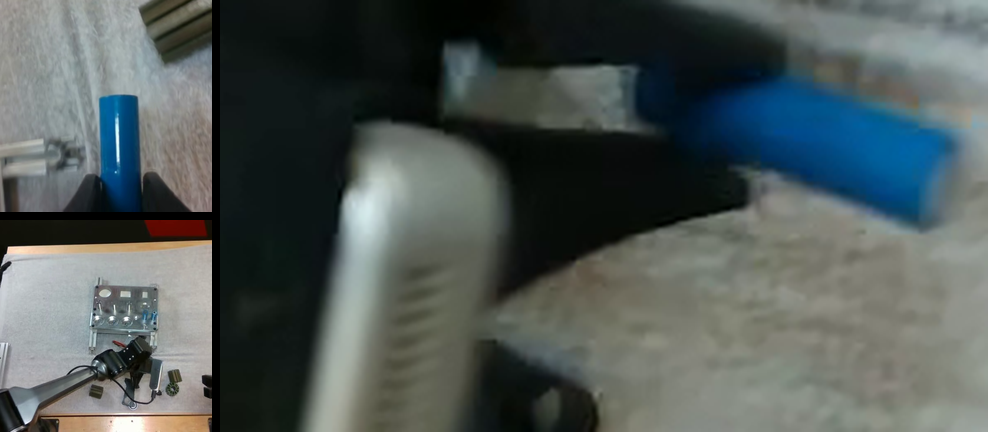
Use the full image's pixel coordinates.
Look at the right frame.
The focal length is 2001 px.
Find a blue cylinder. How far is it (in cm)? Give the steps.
Position in the image: (814, 147)
Edges: (633, 77), (949, 184)
Span in the image = sqrt((949 - 633)^2 + (184 - 77)^2) = 334 px
Physical span: about 6.2 cm
Distance = focal length * physical span / span in the image = 2001 * 6.2 / 334 = 37.1 cm
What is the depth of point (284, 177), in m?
0.24
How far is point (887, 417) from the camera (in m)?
0.42
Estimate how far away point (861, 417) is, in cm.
42.6
